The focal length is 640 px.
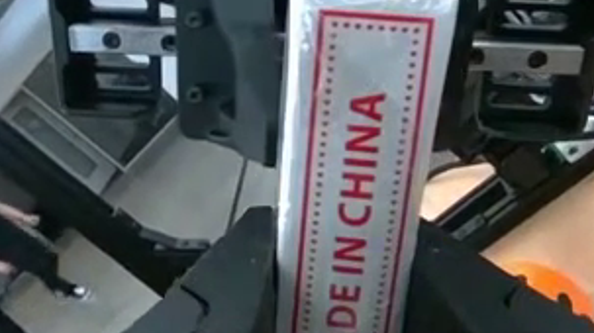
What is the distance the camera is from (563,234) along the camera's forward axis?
1.942 feet

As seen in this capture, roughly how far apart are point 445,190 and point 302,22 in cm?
72.6

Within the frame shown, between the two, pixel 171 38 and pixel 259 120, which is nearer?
pixel 259 120

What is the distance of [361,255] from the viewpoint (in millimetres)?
83

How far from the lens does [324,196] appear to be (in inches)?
3.12

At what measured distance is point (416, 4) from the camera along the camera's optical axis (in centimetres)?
6.9

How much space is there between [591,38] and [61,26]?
174 millimetres

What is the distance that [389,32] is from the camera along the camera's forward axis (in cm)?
7.0

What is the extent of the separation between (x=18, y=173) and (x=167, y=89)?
46.1cm

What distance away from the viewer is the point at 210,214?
13.361 feet

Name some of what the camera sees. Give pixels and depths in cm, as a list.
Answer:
- box [357,177]: 7.8 cm

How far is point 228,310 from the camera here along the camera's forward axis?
0.223ft

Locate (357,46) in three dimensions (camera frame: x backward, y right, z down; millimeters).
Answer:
(-71, 7, -14)

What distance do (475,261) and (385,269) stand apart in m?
0.011

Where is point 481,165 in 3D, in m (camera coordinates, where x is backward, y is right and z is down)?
(-0.754, 0.214, -0.002)

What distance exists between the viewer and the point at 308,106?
0.243 ft

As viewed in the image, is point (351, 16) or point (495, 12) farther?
point (495, 12)

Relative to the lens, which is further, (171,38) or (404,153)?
(171,38)
